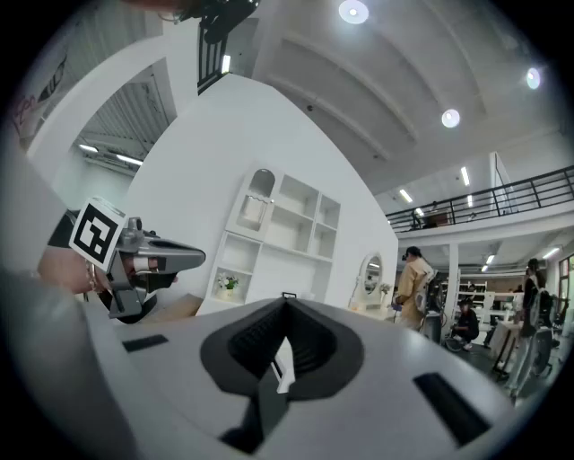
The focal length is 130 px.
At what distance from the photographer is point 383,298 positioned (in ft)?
5.915

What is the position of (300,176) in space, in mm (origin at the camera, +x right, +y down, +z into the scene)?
(130, -624, 1492)

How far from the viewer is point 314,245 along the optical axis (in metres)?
1.460

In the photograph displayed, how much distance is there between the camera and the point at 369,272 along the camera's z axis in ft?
6.032

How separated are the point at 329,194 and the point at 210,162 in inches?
54.68

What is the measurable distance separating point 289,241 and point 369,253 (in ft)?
4.313

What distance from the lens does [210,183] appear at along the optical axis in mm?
1070

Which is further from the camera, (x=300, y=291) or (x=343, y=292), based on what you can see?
(x=343, y=292)

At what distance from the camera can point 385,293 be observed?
1759 mm

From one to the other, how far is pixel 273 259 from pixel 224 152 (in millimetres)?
1159

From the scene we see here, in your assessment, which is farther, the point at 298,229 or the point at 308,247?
the point at 298,229

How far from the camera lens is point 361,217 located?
1886 millimetres

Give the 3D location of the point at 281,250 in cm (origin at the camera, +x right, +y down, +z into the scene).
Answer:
(-7.0, 18.2, 125.2)

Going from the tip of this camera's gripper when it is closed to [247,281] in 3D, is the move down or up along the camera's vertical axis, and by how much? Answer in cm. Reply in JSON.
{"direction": "down", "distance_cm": 34.8}

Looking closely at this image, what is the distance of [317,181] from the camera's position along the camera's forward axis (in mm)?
1595

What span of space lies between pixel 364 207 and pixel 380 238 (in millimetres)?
635

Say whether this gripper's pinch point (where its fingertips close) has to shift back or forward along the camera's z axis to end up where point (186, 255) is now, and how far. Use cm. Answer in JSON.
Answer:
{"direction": "forward", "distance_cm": 6.7}

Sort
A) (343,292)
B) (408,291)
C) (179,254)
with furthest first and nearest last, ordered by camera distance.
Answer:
(343,292) → (408,291) → (179,254)

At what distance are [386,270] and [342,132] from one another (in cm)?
492.3

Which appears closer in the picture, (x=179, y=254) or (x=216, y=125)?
(x=179, y=254)

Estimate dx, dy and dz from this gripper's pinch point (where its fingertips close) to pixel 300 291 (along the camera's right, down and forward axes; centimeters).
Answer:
(13.5, 58.5, 124.1)

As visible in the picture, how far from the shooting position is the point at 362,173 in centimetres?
468.5

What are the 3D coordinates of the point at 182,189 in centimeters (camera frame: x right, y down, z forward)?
(-90.9, -35.6, 96.0)

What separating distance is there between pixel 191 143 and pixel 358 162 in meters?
5.307

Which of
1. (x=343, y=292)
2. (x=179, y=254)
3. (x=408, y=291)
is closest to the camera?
(x=179, y=254)

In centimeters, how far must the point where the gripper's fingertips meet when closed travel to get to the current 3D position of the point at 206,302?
90.8

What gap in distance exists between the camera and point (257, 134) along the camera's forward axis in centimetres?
133.1
